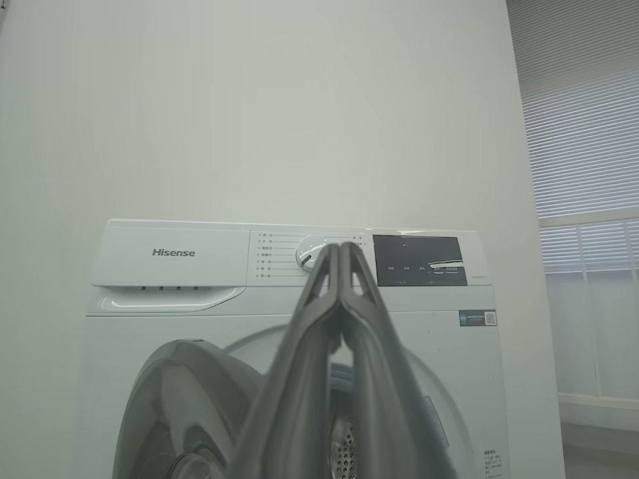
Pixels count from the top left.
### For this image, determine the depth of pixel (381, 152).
115.6 cm

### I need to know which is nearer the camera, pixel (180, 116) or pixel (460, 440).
pixel (460, 440)

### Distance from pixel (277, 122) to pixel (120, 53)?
55.5 cm

